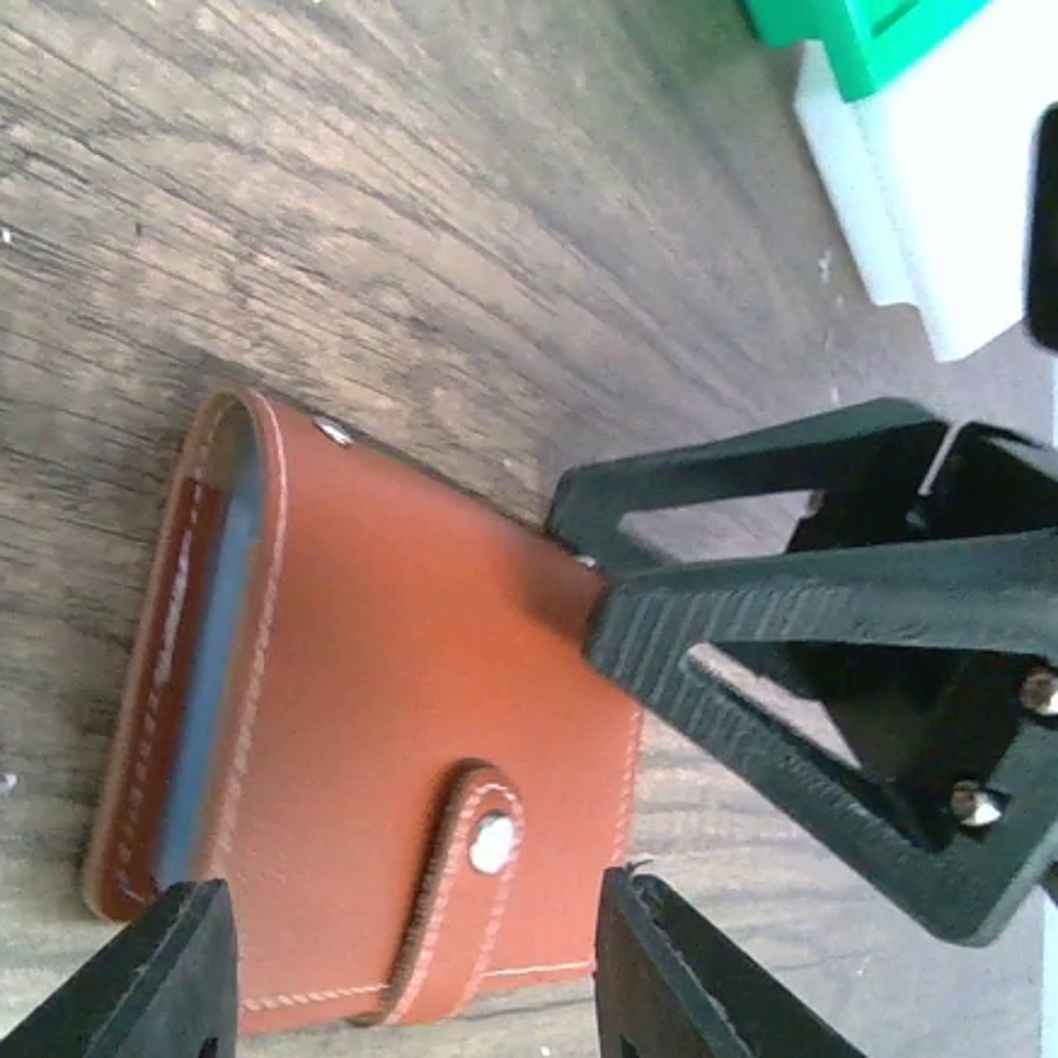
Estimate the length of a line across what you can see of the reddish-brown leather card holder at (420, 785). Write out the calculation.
Real size ≈ 7.5 cm
Edges: (318, 1021), (439, 482)
Size in pixels = √((439 - 318)² + (1021 - 482)²) = 552 px
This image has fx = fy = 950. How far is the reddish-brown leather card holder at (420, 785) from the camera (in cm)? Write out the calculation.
Distance from the camera = focal length × real size / size in pixels = 950 × 7.5 / 552 = 12.9 cm
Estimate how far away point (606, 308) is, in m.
0.216
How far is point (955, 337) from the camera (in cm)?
34.1
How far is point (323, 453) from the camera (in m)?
0.122
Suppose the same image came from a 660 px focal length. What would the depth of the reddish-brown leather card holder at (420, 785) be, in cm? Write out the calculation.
Distance from the camera = focal length × real size / size in pixels = 660 × 7.5 / 552 = 9.0 cm
